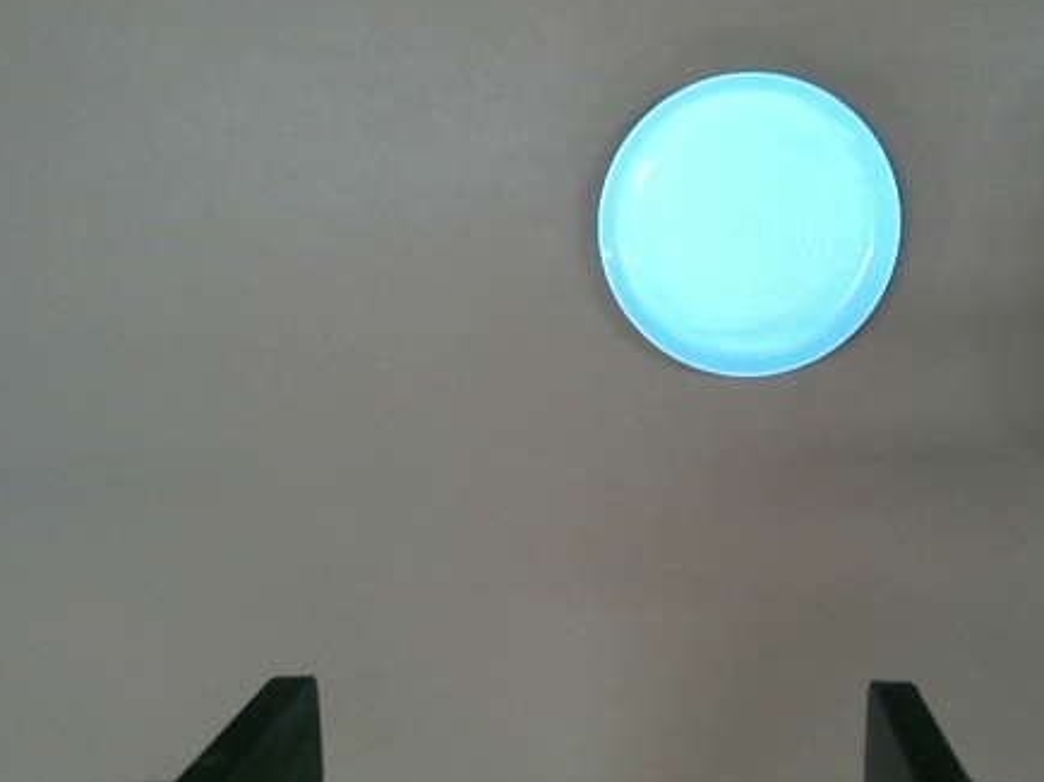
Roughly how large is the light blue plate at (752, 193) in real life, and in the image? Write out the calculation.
Physical size ≈ 18.6 cm
Edges: (642, 332), (857, 116)
Size in pixels = √((857 - 642)² + (332 - 116)²) = 305 px
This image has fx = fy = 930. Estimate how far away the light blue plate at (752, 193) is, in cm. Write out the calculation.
Distance = focal length · physical size / size in pixels = 930 · 18.6 / 305 = 56.7 cm
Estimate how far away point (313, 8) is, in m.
0.579
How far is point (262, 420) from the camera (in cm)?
63.0
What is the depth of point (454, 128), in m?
0.588
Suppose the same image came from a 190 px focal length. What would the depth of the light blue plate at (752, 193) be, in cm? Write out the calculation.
Distance = focal length · physical size / size in pixels = 190 · 18.6 / 305 = 11.6 cm
